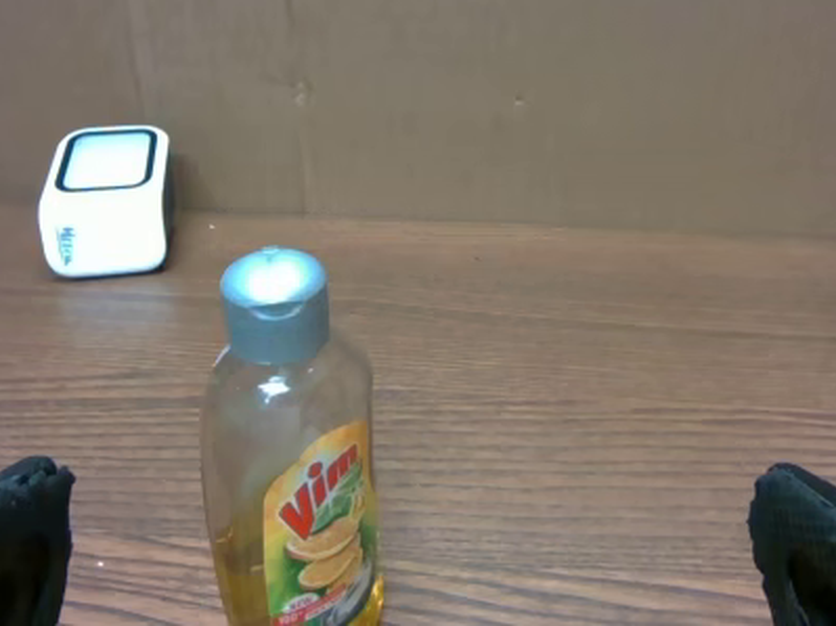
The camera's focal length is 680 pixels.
The bottle: left or right of the hand? Return JSON. -> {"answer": "left"}
Looking down the gripper's axis, how far ahead of the tips is the bottle (millimeters)? Return JSON. -> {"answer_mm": 92}
